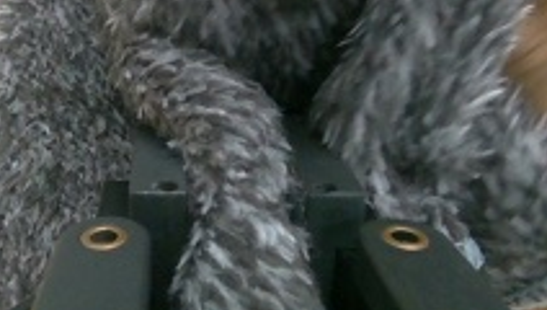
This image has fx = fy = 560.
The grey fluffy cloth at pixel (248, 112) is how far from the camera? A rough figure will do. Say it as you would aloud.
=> four inches
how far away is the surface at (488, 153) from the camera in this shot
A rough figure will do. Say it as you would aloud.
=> four inches
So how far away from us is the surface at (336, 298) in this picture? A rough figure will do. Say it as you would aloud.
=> three inches
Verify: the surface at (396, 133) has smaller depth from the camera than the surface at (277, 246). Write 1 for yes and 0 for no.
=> 0
